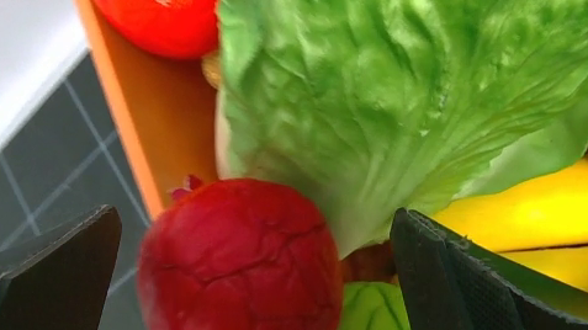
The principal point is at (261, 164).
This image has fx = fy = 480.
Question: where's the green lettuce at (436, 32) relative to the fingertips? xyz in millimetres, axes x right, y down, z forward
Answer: [45, -50, -34]

